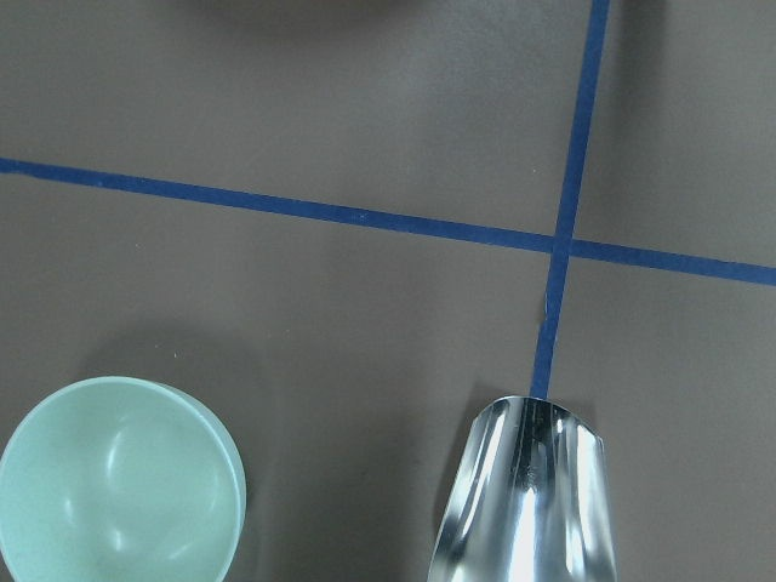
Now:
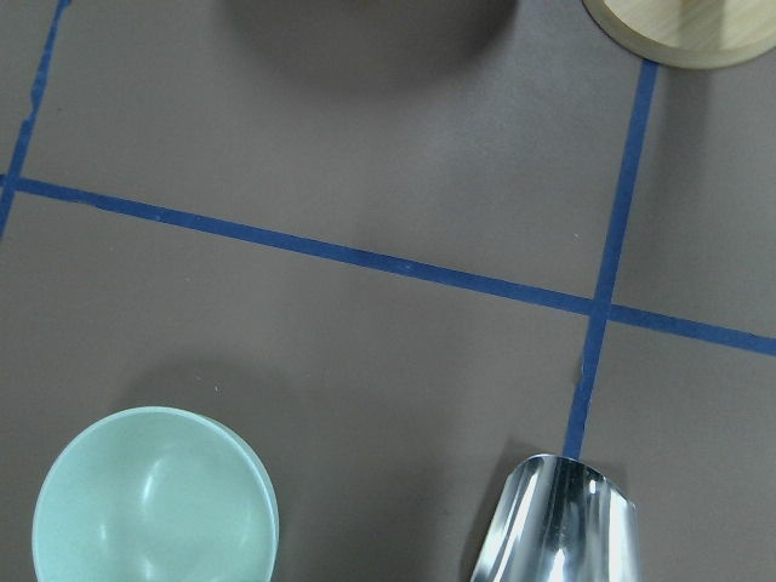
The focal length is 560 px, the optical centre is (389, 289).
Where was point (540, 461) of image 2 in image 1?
[505, 403]
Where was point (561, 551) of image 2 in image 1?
[532, 490]
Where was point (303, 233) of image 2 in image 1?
[252, 188]
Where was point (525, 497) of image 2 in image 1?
[492, 440]
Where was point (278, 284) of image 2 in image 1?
[230, 243]
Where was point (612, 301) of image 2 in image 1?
[574, 236]
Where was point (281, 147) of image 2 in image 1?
[222, 98]
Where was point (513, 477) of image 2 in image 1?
[479, 420]
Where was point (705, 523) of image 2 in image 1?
[675, 453]
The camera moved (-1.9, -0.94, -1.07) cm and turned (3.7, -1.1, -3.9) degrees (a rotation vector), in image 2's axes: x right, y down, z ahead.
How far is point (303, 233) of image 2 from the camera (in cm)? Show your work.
Match in image 1: (252, 188)
Lens distortion: small
Corrected for the turn = (252, 188) rotated by (-3.7, 1.1, 3.9) degrees = (270, 217)
Parallax in x = 270 - 303 = -33 px
Pixels from centre = 270 - 389 = -119 px
Depth = (focal length * move right - pixels from centre * move ahead) / parallax = (560 * (-1.9) - (-119) * (-1.07)) / (-33) = (-1064 - 127.33) / (-33) = -1191.33 / (-33) = 36.1 cm
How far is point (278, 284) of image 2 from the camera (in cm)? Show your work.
Match in image 1: (230, 243)
Lens distortion: small
Corrected for the turn = (230, 243) rotated by (-3.7, 1.1, 3.9) degrees = (244, 269)
Parallax in x = 244 - 278 = -34 px
Pixels from centre = 244 - 389 = -145 px
Depth = (focal length * move right - pixels from centre * move ahead) / parallax = (560 * (-1.9) - (-145) * (-1.07)) / (-34) = (-1064 - 155.15) / (-34) = -1219.15 / (-34) = 35.9 cm
